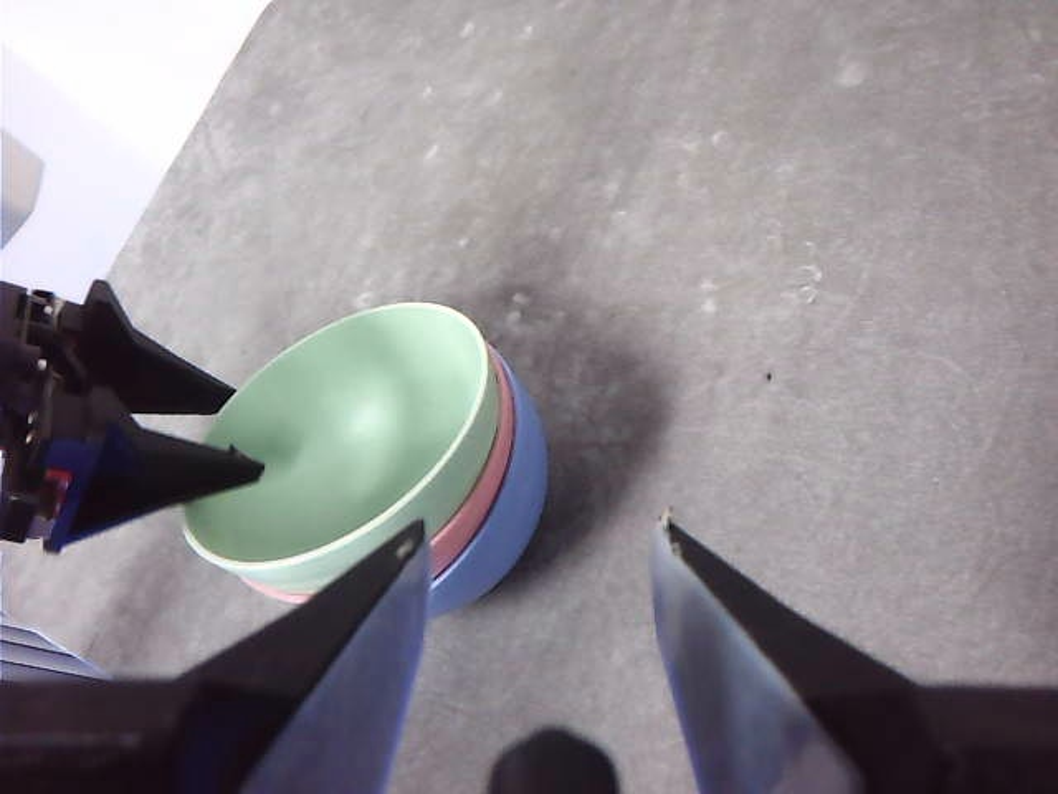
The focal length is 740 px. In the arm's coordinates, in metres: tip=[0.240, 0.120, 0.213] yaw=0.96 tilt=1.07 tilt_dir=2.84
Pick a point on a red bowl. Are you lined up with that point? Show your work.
Red bowl: pixel (491, 480)
Where the gripper would land if it went straight down: (799, 747)
Gap right in the image ~ -0.084 m
Gap up in the image ~ 0.088 m
Image right, in the arm's axes = (cos(yaw), sin(yaw)) = (cos(0.96), sin(0.96)) = (0.574, 0.819)
Image up, in the arm's axes = (-sin(yaw), cos(yaw)) = (-0.819, 0.574)
Move = gap right * image right + gap up * image up = -0.084 * (0.574, 0.819) + 0.088 * (-0.819, 0.574) = (-0.120, -0.018) m
Target = tip + move = (0.240, 0.120) + (-0.120, -0.018) = (0.120, 0.102) m
Distance to move = sqrt((-0.120)**2 + (-0.018)**2) = 0.121 m
Lined up (within 0.02 m)? 0.121 >= 0.02, so no
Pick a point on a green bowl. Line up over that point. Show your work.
Green bowl: pixel (339, 430)
Where the gripper would land if it went straight down: (799, 747)
Gap right in the image ~ -0.191 m
Gap up in the image ~ 0.154 m
Image right, in the arm's axes = (cos(yaw), sin(yaw)) = (cos(0.96), sin(0.96)) = (0.574, 0.819)
Image up, in the arm's axes = (-sin(yaw), cos(yaw)) = (-0.819, 0.574)
Move = gap right * image right + gap up * image up = -0.191 * (0.574, 0.819) + 0.154 * (-0.819, 0.574) = (-0.236, -0.068) m
Target = tip + move = (0.240, 0.120) + (-0.236, -0.068) = (0.004, 0.052) m
Distance to move = sqrt((-0.236)**2 + (-0.068)**2) = 0.246 m
Already lined up (within 0.02 m)? 0.246 >= 0.02, so no
